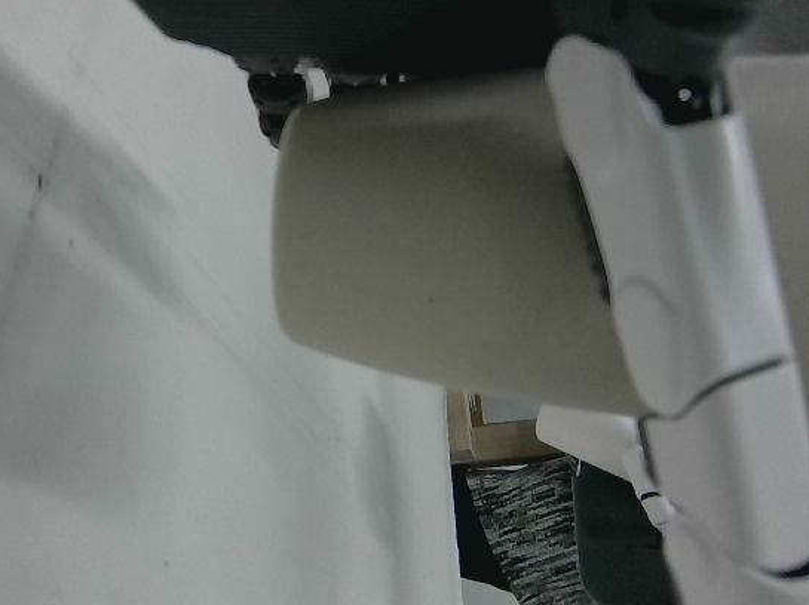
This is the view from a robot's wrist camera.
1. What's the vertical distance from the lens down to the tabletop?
The lens's height over the tabletop is 16.0cm.
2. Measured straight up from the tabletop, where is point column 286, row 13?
Relative to the tabletop, the height of point column 286, row 13 is 13.5cm.
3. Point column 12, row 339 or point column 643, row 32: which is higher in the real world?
The one that's higher is point column 643, row 32.
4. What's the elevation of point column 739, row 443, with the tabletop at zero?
Point column 739, row 443 is 18.1cm above the tabletop.
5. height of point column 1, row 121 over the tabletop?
Relative to the tabletop, the height of point column 1, row 121 is 0.0cm.
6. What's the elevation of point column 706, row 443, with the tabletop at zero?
Point column 706, row 443 is 17.8cm above the tabletop.
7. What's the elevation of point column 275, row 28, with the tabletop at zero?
Relative to the tabletop, the height of point column 275, row 28 is 13.2cm.
